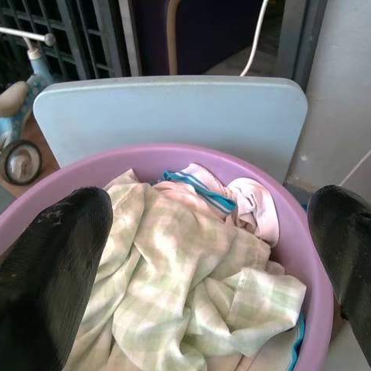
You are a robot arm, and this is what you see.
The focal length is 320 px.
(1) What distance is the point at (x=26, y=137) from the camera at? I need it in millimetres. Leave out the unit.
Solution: 1391
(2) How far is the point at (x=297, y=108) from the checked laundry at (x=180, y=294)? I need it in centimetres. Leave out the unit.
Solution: 29.1
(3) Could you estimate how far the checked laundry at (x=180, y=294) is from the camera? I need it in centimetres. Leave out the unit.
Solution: 26.5
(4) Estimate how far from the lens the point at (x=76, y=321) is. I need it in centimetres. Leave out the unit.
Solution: 7.8
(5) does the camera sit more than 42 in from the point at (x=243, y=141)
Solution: No.
